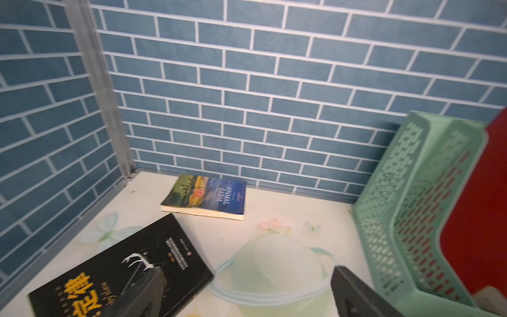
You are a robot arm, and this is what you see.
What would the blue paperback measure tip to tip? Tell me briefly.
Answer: I'd put the blue paperback at 0.207 m.
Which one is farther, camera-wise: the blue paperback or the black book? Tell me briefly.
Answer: The blue paperback, it's more distant.
